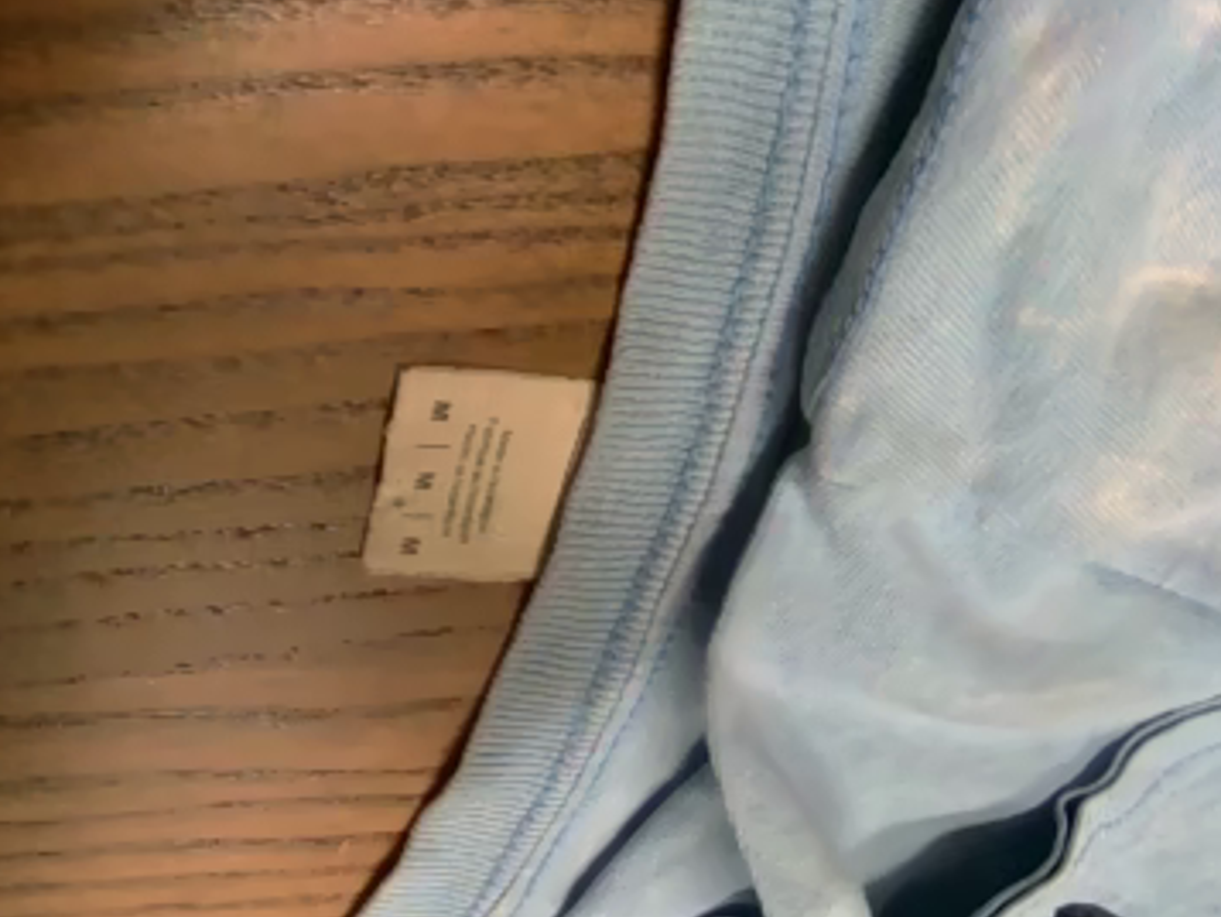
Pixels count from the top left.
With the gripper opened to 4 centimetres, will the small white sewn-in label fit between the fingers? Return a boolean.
true
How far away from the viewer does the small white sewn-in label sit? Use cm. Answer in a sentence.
The small white sewn-in label has a depth from the camera of 13.2 centimetres.
